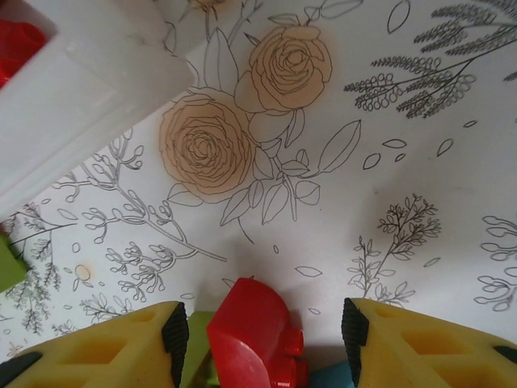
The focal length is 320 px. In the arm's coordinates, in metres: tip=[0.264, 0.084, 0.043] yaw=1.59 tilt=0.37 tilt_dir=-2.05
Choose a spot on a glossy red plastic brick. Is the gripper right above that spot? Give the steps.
Glossy red plastic brick: pixel (243, 350)
Going straight down, the gripper lands at: (289, 265)
Offset right in the image: about -0.007 m
Offset up in the image: about -0.015 m
Image right, in the arm's axes = (cos(yaw), sin(yaw)) = (cos(1.59), sin(1.59)) = (-0.019, 1.000)
Image up, in the arm's axes = (-sin(yaw), cos(yaw)) = (-1.000, -0.019)
Move = offset right * image right + offset up * image up = -0.007 * (-0.019, 1.000) + (-0.015) * (-1.000, -0.019) = (0.015, -0.007) m
Goal = tip + move = (0.264, 0.084) + (0.015, -0.007) = (0.279, 0.077) m
Length of the move = sqrt(0.015^2 + (-0.007)^2) = 0.017 m
Lined up (within 0.02 m)? 0.017 < 0.02, so yes
